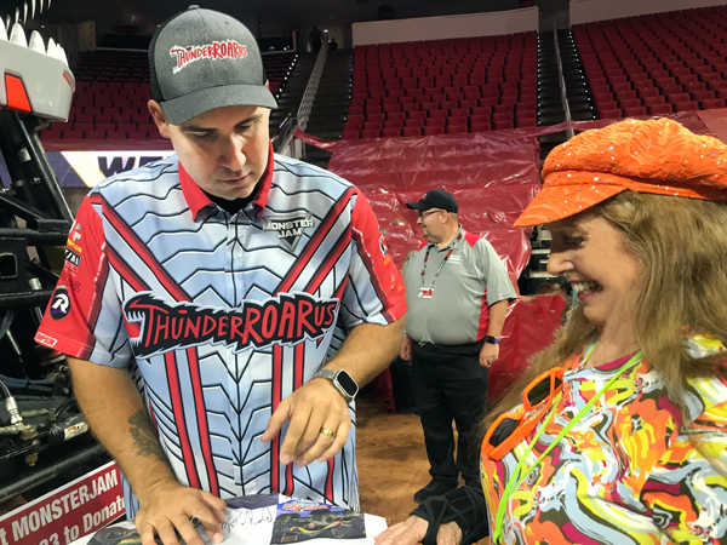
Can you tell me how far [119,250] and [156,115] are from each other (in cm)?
30

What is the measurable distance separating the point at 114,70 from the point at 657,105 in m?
13.9

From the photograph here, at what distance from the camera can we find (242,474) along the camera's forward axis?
1.19m

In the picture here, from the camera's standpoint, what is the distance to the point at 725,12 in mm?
13430

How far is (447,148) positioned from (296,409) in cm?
770

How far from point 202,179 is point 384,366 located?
594 millimetres

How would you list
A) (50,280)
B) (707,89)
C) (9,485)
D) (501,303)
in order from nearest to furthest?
1. (9,485)
2. (50,280)
3. (501,303)
4. (707,89)

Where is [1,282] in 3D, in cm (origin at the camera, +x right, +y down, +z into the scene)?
(-134, 4, 194)

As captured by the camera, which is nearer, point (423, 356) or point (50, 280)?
point (50, 280)

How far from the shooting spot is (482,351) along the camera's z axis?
344cm

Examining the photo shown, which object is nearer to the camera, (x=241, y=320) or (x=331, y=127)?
(x=241, y=320)

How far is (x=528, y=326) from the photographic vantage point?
15.0 ft

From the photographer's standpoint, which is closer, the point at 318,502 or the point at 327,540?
the point at 327,540

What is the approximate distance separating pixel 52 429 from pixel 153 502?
119 cm

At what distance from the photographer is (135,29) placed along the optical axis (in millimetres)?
17969

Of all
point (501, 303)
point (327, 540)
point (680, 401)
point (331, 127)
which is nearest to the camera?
point (680, 401)

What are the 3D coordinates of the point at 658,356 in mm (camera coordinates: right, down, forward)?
(465, 133, 826)

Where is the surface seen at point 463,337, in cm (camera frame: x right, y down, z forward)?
(65, 42, 340)

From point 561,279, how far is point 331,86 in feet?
34.0

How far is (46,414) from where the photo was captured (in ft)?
6.57

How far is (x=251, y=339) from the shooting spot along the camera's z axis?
3.79 ft

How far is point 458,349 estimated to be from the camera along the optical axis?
344 cm

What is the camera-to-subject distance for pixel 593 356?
1.04 meters
